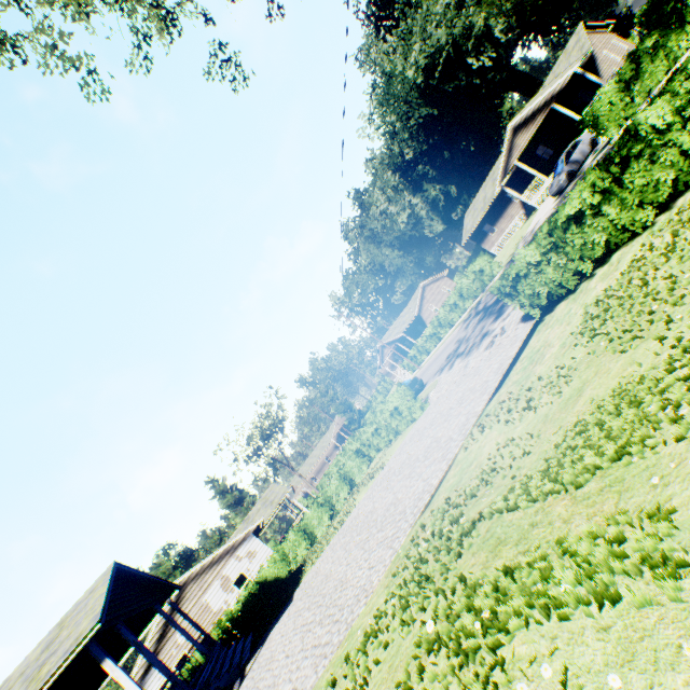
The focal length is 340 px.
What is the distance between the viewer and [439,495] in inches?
299

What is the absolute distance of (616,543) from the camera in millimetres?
2670

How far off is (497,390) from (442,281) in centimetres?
5002

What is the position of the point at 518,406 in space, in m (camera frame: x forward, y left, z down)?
(7.29, -3.66, 1.31)

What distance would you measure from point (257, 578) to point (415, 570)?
73.7ft

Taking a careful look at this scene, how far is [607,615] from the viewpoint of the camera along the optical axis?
222cm

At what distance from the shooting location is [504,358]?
1130cm

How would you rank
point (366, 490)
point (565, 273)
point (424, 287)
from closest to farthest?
point (565, 273) < point (366, 490) < point (424, 287)

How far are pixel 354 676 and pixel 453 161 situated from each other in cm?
6407

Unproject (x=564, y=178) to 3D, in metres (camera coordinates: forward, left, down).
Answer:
(24.58, -15.63, -11.87)

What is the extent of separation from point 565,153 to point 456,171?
36322mm

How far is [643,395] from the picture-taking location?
12.8ft

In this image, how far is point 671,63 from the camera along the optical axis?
56.8 ft

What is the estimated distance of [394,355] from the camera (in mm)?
63031

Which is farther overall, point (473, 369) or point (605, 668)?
point (473, 369)

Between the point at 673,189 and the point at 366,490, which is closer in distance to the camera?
the point at 673,189

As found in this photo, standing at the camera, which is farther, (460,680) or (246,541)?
(246,541)

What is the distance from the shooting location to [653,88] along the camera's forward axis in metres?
17.8

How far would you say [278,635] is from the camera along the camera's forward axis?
1123 cm

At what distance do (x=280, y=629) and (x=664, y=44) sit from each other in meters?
30.4

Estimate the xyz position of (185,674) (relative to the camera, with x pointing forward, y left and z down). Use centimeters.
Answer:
(1994, 919, 1903)

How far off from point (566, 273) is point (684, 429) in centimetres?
792

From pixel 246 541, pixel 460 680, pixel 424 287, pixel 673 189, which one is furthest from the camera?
pixel 424 287
